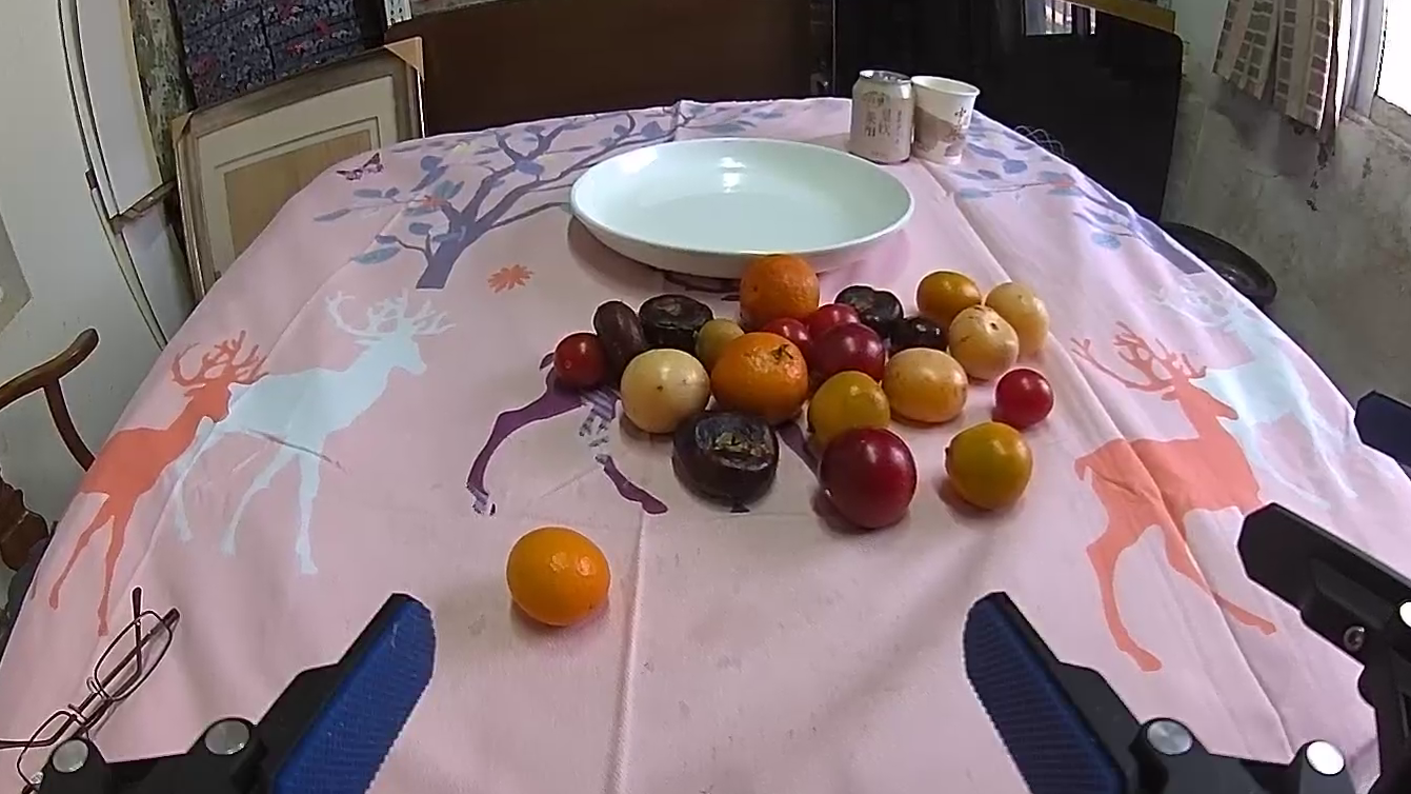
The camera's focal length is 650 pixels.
1. Looking at a see-through print of this image from behind, is the paper cup to the right or left of the orange at (x=558, y=571)? Format: JSON
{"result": "left"}
2. Sorting objects by depth in ascending order, with depth measured from the camera, which comes last, the paper cup or the orange at (x=558, y=571)? Format: JSON
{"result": "the paper cup"}
3. If I tell someone to run a cable straight from the camera to one object, which needs more cable, the paper cup or the orange at (x=558, y=571)? Format: JSON
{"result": "the paper cup"}
4. If you crop this photo from the top edge downward, is the paper cup the last of the two to be cut away, compared with the orange at (x=558, y=571)? Format: JSON
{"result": "no"}
5. If a robot that mixes up left and right were told to grab the one on the left in this view, which of the orange at (x=558, y=571) or the paper cup would it grab? Format: JSON
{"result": "the paper cup"}
